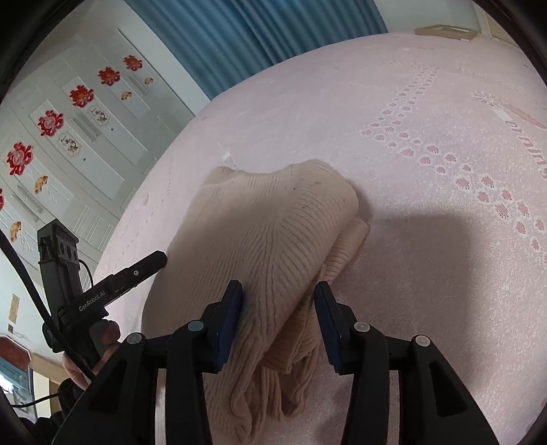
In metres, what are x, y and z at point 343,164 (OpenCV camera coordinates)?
(0.082, -0.087, 0.245)

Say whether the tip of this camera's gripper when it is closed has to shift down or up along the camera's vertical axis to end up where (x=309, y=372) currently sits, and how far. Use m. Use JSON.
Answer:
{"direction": "down", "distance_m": 0.059}

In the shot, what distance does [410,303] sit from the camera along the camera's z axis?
0.13 metres

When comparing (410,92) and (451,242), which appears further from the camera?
(410,92)

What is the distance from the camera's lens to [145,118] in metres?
1.56

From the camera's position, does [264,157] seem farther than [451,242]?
Yes

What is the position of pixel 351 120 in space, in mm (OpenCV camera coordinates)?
(122, -184, 294)

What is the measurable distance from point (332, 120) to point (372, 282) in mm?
290

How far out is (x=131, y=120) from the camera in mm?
1419

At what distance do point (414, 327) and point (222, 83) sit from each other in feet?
7.78

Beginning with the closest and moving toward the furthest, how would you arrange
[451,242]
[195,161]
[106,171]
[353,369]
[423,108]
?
[353,369]
[451,242]
[423,108]
[195,161]
[106,171]

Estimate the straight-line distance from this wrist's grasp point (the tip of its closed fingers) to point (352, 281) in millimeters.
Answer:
71

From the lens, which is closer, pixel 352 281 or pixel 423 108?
pixel 352 281

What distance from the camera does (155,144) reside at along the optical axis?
5.535 feet

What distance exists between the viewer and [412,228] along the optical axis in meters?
0.16

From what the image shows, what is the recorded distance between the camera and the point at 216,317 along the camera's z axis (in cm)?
8.4

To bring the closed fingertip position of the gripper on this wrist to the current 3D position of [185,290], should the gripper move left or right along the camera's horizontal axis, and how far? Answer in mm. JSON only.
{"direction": "left", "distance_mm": 74}

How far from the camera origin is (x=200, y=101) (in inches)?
78.12

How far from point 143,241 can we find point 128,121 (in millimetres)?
1788

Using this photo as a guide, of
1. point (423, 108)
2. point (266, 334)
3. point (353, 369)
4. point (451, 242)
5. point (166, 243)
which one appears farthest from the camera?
point (166, 243)

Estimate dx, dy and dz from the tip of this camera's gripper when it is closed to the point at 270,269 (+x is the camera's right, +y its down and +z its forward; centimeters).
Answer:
(-0.5, -1.7, -1.3)

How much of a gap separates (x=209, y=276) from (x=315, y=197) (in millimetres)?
93

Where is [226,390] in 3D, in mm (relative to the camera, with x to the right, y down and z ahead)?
(-27, 81, 86)

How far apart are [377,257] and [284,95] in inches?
21.64

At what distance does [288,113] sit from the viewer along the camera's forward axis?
1.376ft

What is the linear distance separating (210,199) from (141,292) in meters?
0.24

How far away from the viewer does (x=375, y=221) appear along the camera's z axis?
18.1 cm
